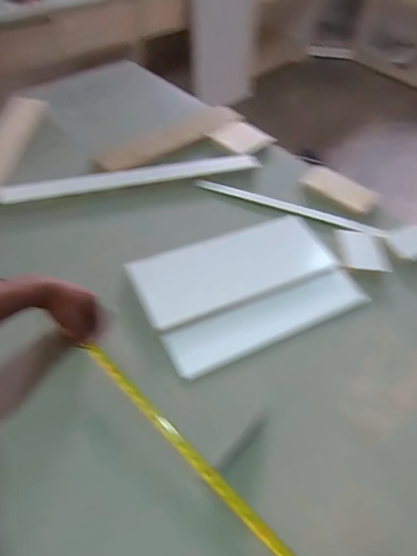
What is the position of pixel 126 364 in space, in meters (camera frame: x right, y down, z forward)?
(-0.132, 0.139, 0.626)

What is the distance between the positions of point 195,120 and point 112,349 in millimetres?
694

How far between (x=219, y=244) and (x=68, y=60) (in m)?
1.742

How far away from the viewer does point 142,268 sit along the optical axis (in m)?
0.778

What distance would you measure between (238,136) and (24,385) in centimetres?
92.2

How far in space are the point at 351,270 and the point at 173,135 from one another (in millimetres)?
574

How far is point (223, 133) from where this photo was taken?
3.762 ft

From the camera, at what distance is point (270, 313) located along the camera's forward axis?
0.725 metres

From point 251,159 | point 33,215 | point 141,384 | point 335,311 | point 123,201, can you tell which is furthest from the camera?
point 251,159

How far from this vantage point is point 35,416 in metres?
0.585

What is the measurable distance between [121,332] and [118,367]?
0.065m

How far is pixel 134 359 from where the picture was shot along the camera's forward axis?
63.0 centimetres

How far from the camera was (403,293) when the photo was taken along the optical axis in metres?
0.740

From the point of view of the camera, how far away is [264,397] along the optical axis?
64.9 centimetres

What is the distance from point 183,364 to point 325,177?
2.131 ft

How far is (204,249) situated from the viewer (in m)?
0.836

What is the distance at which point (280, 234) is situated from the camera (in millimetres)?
890

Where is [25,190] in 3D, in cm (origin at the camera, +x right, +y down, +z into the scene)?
(-42.2, -20.3, 89.7)

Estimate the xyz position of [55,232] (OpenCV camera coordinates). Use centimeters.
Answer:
(-34.1, -10.1, 86.9)

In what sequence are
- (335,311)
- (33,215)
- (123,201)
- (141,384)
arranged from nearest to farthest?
(141,384), (335,311), (33,215), (123,201)

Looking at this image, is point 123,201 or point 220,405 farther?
point 123,201

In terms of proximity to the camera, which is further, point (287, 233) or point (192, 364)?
point (287, 233)
